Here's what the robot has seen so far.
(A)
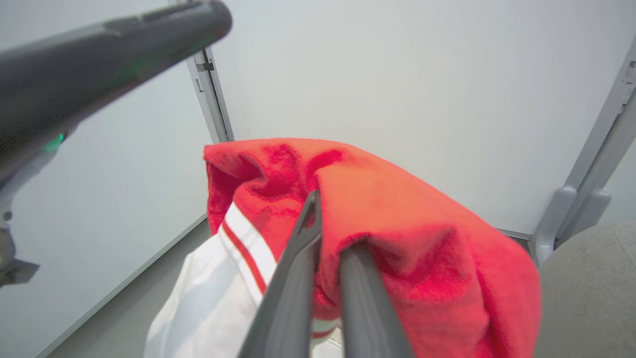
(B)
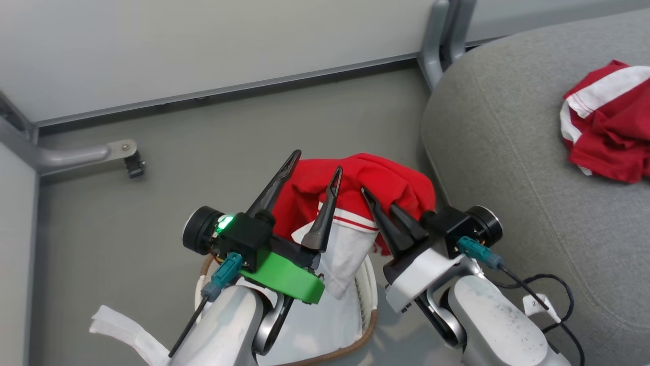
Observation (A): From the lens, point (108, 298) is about five hundred fifty-three millimetres away.
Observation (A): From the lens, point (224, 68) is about seven hundred forty-two millimetres away.
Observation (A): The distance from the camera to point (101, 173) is five hundred one millimetres.
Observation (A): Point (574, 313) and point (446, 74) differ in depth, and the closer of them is point (574, 313).
